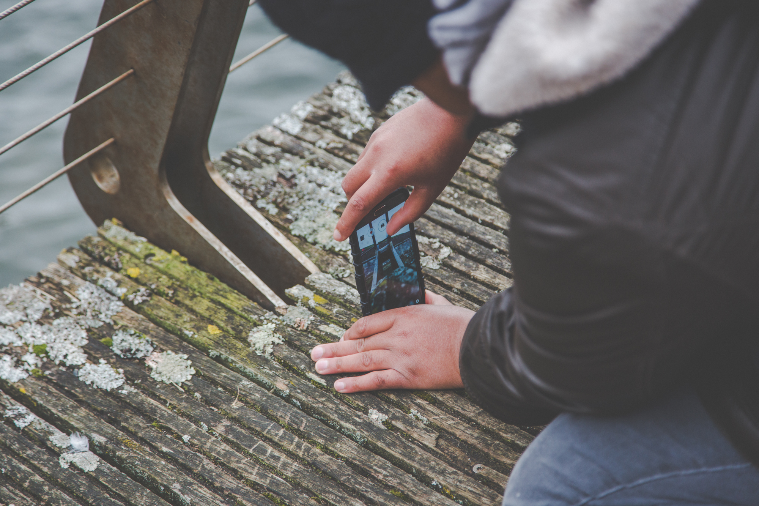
Can you tell how far the black phone case at (360, 267) is from the camera?
Answer: 887 mm
Can you tell how far the smartphone at (386, 259) is from the camera?
Answer: 917 mm
Can you tell how far point (315, 152) is from the camera?
Answer: 1243 mm
Can you tell how far point (148, 75) is from the camera?
Answer: 1091 mm
Can you tell how far point (398, 396) is from the camera?
Answer: 896 mm
Can you tell how far point (742, 95) is from the camera?
Answer: 521 mm
Distance between the smartphone at (386, 259) and the black phone case at (360, 267) please
Answer: 42 mm
